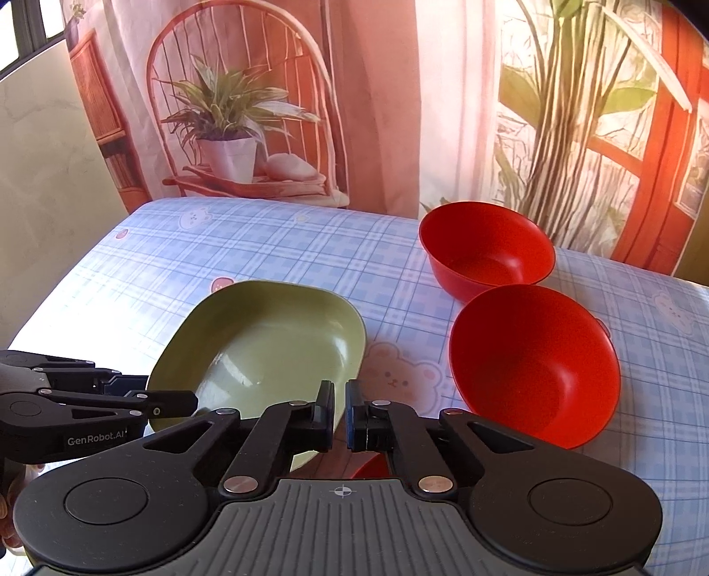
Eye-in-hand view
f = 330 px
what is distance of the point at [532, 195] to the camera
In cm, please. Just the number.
35.1
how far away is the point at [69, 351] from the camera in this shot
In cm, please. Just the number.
27.2
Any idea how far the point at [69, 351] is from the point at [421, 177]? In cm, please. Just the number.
48.6
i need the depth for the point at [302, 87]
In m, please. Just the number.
0.373
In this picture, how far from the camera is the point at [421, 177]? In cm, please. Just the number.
41.3
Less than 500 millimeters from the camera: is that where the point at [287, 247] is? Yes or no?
yes
